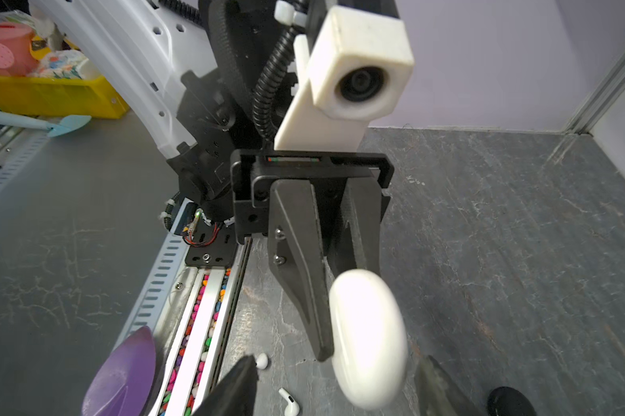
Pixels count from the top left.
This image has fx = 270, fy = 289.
### Need the left-right offset of the white earbud @ (293, 407) wrt the fingertips. Report lengths in m.
left 0.05

### How far should the end effector advance along its axis to be level with the white earbud @ (293, 407)? Report lengths in m. Number only.
0.12

### To line the tool tip up with the white earbud @ (293, 407), do you move up or down in the image?
down

